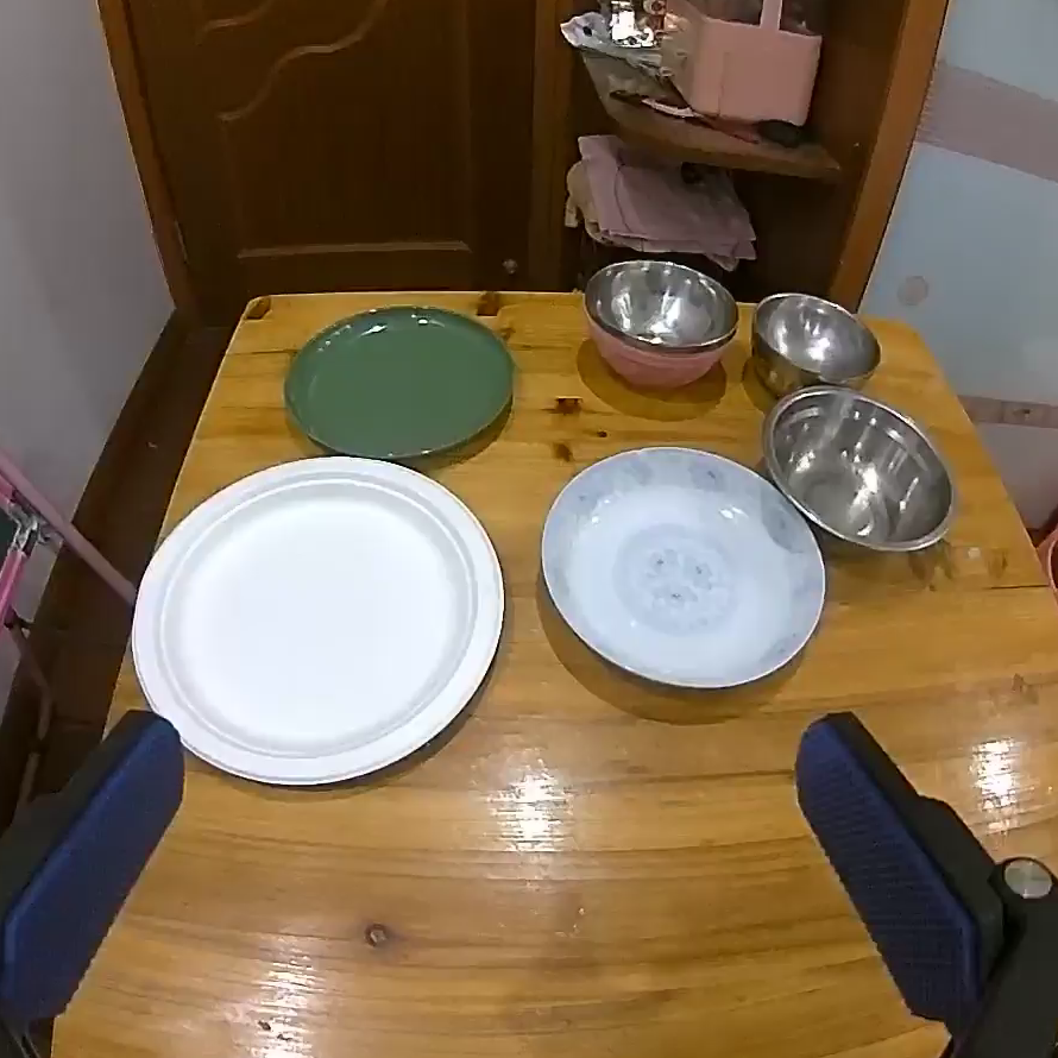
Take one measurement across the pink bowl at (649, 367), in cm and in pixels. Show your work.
True size ≈ 8.7 cm
Edges: (595, 347), (710, 369)
Size in the image = √((710 - 595)² + (369 - 347)²) = 117 px
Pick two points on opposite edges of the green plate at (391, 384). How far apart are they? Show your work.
True size ≈ 17.6 cm
Edges: (285, 383), (511, 383)
Size in the image = 511 - 285 = 226 px
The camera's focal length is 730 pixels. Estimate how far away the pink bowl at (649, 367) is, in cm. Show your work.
Distance = focal length · true size / size in the image = 730 · 8.7 / 117 = 54.3 cm
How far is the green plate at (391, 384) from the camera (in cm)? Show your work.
Distance = focal length · true size / size in the image = 730 · 17.6 / 226 = 56.8 cm
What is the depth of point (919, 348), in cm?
61.8
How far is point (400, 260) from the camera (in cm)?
160.5
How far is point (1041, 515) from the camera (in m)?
1.267
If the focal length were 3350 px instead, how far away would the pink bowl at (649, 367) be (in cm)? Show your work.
Distance = focal length · true size / size in the image = 3350 · 8.7 / 117 = 249.1 cm
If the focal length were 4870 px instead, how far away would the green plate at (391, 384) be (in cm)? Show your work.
Distance = focal length · true size / size in the image = 4870 · 17.6 / 226 = 379.3 cm
